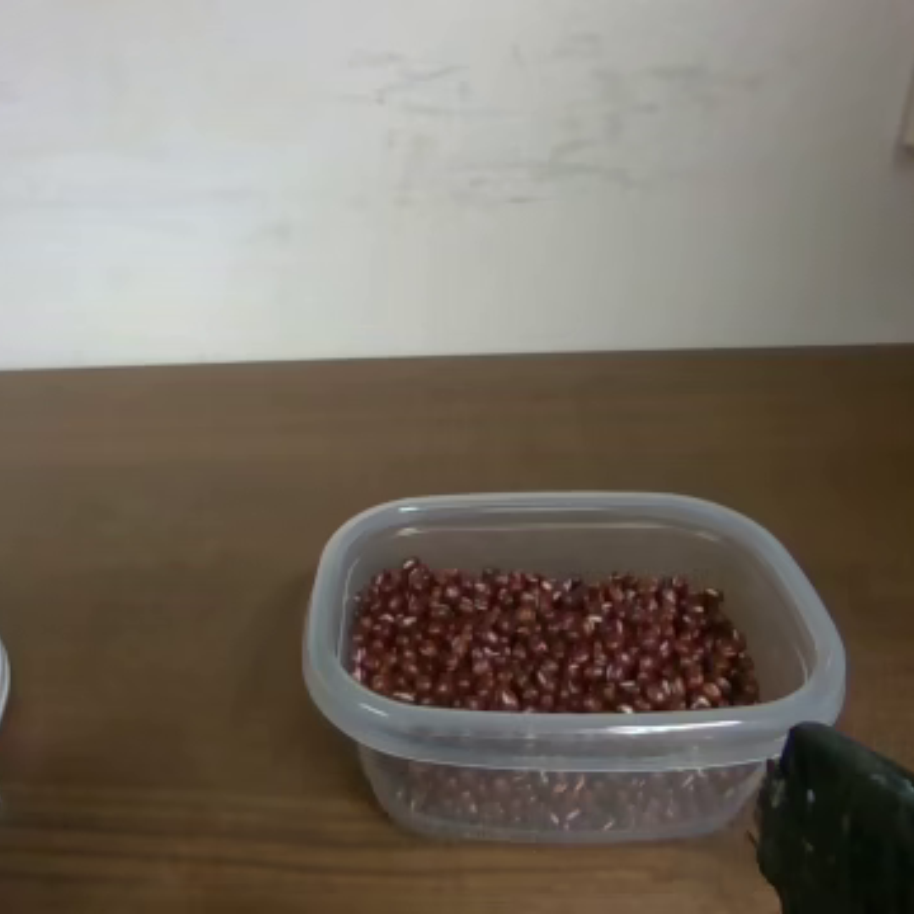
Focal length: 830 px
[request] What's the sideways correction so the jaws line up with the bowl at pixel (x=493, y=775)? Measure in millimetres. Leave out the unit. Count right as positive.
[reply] +32
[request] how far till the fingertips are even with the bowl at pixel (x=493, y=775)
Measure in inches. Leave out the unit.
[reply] 4.2
